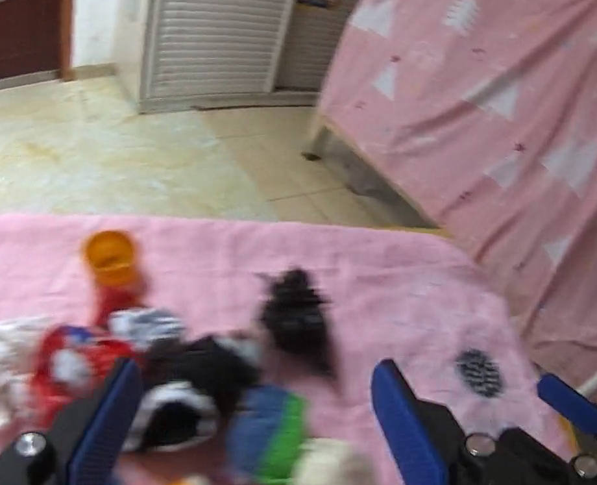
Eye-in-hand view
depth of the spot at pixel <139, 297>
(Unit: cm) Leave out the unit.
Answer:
25.7
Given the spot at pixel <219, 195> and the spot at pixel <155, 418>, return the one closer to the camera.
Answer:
spot at pixel <155, 418>
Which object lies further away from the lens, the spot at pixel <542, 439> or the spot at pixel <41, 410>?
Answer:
spot at pixel <542, 439>
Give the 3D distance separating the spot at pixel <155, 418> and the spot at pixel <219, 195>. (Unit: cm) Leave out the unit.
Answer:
144.9
